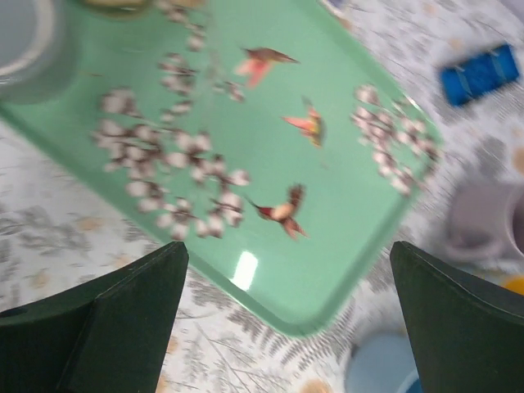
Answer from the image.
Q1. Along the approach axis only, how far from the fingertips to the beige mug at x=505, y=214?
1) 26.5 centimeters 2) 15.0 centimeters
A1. 2) 15.0 centimeters

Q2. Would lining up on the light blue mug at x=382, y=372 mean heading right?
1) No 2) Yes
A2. 2) Yes

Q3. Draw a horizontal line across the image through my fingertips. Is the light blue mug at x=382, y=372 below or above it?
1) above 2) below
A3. 2) below

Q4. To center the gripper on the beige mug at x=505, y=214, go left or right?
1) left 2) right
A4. 2) right

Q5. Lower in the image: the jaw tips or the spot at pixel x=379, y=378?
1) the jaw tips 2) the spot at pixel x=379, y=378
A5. 2) the spot at pixel x=379, y=378

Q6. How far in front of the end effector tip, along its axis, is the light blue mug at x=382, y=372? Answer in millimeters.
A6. 16 millimeters.

